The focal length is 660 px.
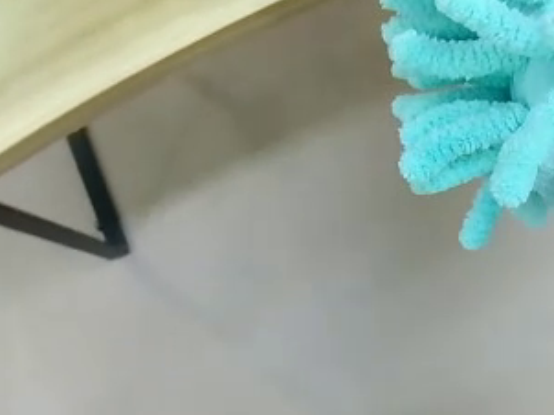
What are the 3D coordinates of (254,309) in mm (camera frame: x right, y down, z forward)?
(-12, 52, 338)

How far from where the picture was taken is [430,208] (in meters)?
0.36

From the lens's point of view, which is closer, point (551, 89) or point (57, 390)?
point (551, 89)

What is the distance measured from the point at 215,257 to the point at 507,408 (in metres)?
0.18

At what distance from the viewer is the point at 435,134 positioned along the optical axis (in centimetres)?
14.1

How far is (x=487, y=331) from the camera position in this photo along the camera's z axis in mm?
351

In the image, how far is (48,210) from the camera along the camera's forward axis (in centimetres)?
33.7

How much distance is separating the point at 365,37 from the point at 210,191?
0.13 metres

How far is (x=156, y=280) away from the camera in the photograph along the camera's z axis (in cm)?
33.5

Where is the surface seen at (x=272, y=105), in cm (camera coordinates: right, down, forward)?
(-0.3, -5.7, 36.6)

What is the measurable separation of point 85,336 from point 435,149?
238 millimetres

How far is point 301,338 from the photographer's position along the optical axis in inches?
13.27

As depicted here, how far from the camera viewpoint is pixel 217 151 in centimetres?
35.6

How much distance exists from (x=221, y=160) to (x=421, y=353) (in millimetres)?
149

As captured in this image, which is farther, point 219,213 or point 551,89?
point 219,213

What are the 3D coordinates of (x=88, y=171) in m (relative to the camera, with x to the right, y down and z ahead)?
(-0.100, -0.021, 0.343)

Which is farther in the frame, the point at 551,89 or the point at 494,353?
the point at 494,353

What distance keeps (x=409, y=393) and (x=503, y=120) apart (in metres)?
0.23

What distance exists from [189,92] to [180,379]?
154 mm

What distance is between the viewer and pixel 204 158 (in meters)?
0.35

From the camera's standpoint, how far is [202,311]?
33.4cm
